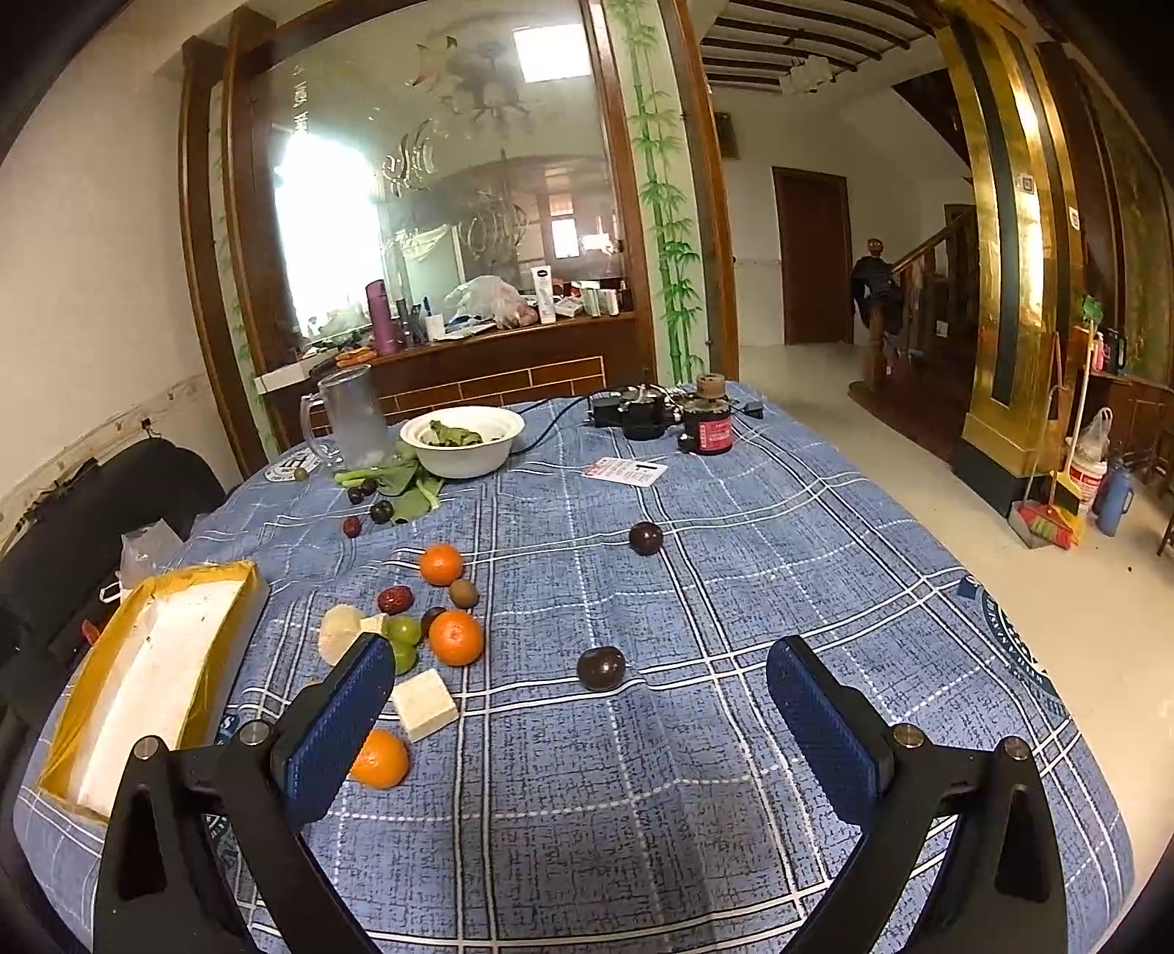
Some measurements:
Query: Determine the vector, in cm, from the camera's origin to the dark plum, with components along x forward, y left, z up.
Result: (24.3, -1.2, -9.0)
